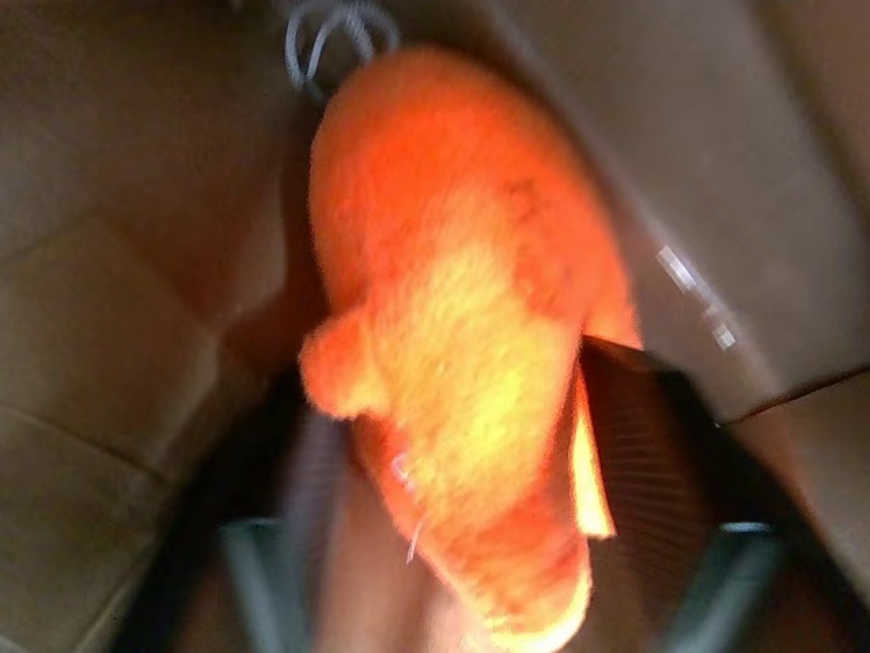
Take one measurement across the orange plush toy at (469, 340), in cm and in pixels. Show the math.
Actual span ≈ 9.0 cm
Edge pixels: (456, 590), (485, 71)
Apparent span = √((485 − 456)² + (590 − 71)²) = 520 px
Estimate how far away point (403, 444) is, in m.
0.079
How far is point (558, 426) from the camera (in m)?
0.082
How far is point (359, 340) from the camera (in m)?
0.078
